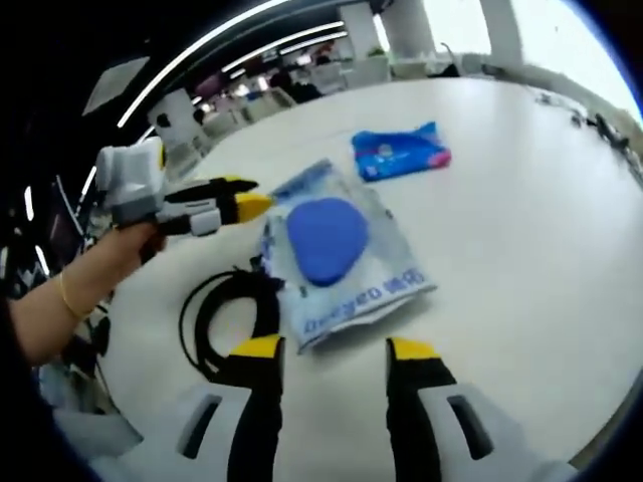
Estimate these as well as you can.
1. Distance of the small blue packet at (400, 155) from the lens? In cm, please.
Roughly 25.4 cm.
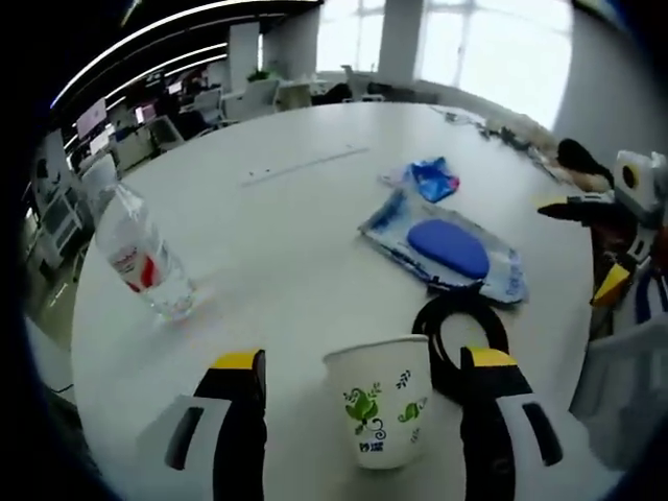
2. Distance of the white paper cup at (381, 415) from the lens? In cm, please.
Roughly 9.9 cm.
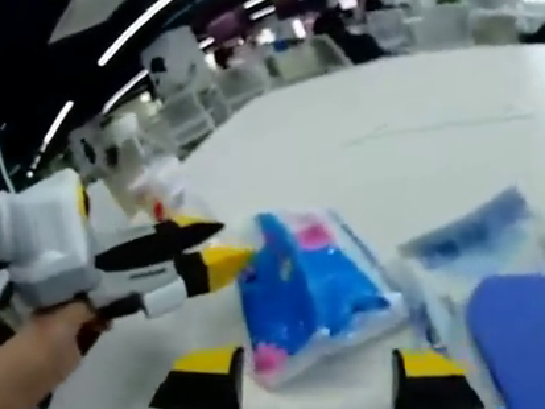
3. Distance of the bottle at (161, 185) from the lens? In cm, please.
Roughly 25.7 cm.
